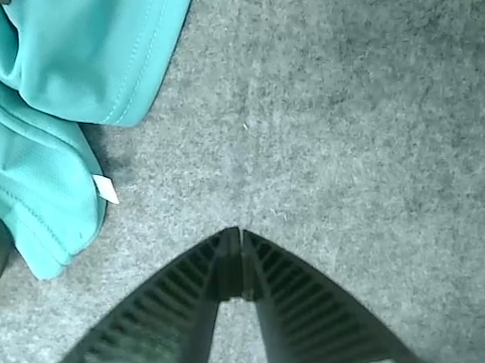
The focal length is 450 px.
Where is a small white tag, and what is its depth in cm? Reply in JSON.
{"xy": [106, 190], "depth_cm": 21.4}
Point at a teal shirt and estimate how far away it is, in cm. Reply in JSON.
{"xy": [79, 47], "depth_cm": 18.7}
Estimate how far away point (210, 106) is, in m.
0.212
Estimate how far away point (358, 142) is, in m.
0.214
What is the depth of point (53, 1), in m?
0.172
